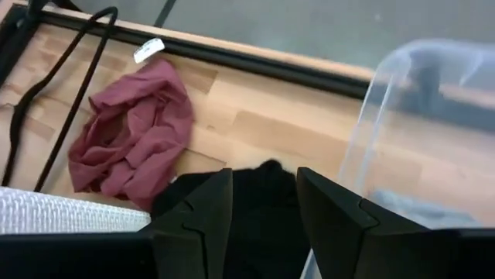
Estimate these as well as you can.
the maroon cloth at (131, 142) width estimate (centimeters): 14
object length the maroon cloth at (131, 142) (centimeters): 21
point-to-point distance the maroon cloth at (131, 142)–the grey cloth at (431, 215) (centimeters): 36
